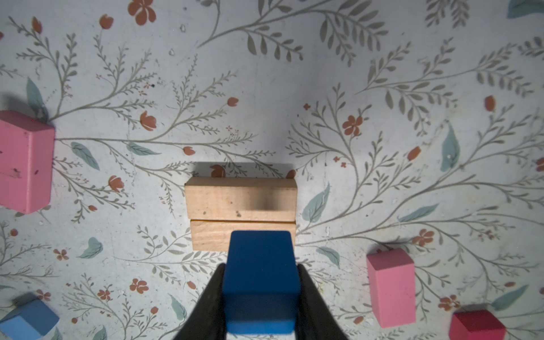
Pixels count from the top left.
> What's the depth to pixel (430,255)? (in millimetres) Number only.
156
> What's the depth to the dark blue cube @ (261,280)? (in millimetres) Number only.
75
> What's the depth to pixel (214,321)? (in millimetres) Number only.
63
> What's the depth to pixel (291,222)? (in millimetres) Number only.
133
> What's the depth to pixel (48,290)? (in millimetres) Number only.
176
